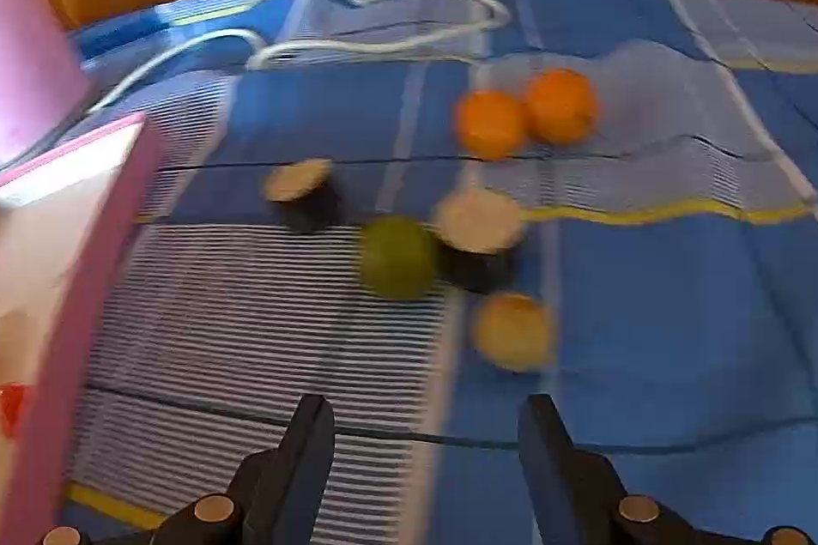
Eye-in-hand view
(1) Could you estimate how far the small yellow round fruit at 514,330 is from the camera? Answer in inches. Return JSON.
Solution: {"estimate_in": 6.7}
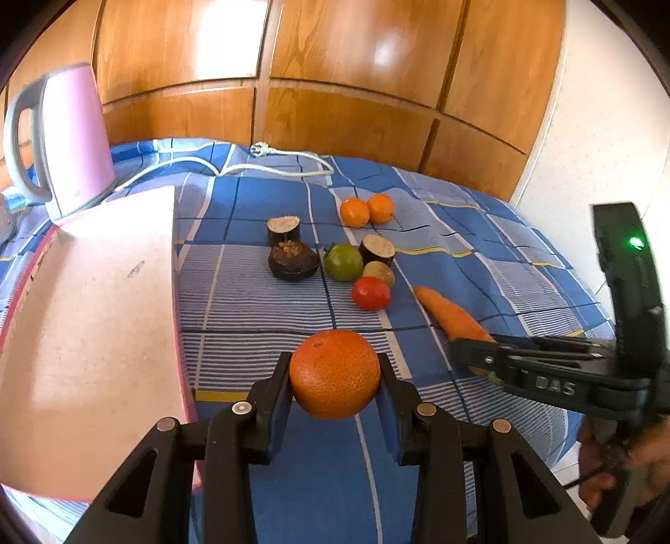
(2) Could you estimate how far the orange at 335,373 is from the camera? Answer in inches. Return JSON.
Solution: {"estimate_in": 3.6}
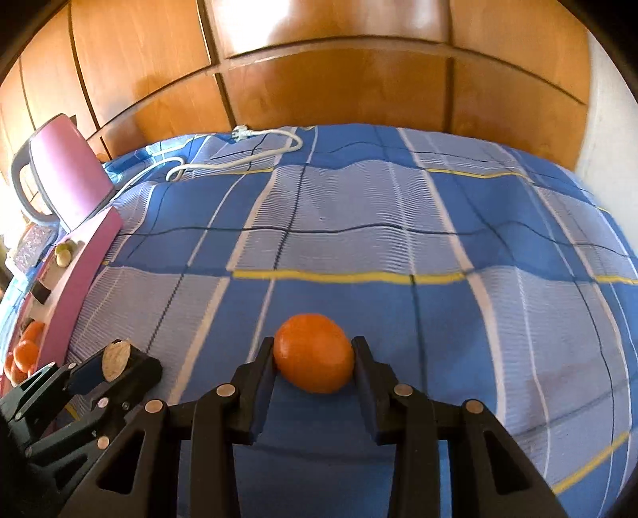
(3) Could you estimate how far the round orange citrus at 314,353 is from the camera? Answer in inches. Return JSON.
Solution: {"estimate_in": 3.9}
